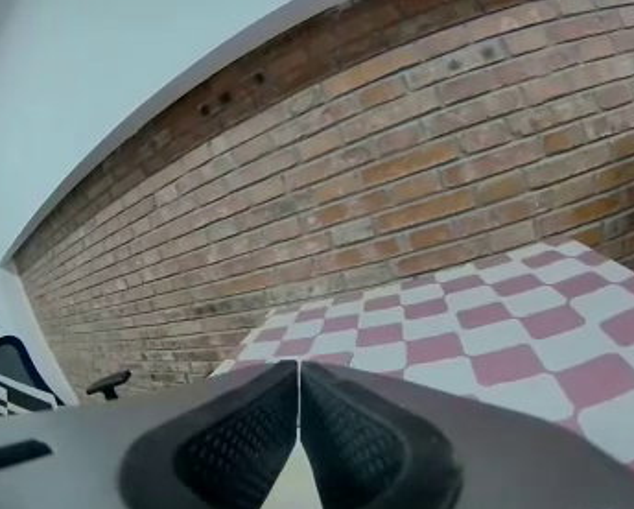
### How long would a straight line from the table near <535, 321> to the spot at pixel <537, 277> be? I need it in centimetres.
14.1 centimetres

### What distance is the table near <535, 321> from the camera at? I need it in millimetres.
359 millimetres

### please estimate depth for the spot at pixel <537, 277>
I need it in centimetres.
45.5 centimetres

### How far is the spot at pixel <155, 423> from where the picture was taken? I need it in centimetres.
6.1 centimetres

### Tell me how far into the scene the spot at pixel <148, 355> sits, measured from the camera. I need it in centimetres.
112.0 centimetres

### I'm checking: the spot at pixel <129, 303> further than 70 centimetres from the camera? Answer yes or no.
Yes

